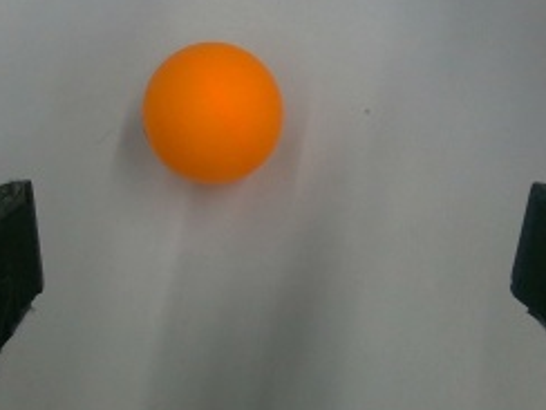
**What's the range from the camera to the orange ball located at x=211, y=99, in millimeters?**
approximately 126 mm

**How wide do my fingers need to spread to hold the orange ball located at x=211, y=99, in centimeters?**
approximately 3.8 cm

